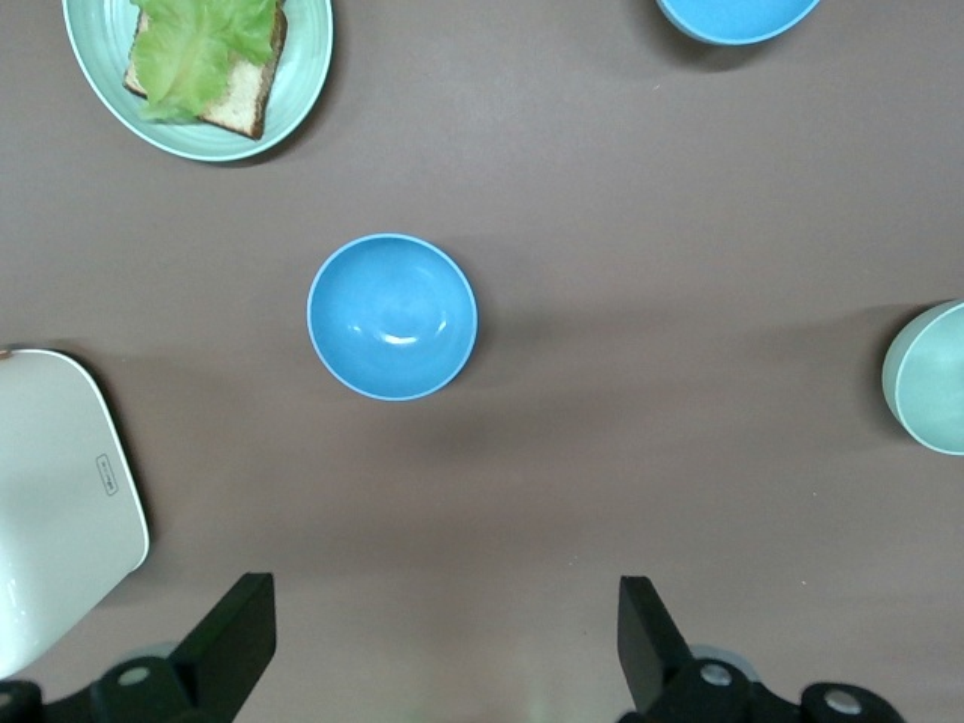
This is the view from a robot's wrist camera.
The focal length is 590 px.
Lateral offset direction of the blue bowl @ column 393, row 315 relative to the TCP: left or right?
left
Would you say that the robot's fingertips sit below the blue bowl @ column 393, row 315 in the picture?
yes
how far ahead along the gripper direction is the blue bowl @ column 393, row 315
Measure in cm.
34.3 centimetres
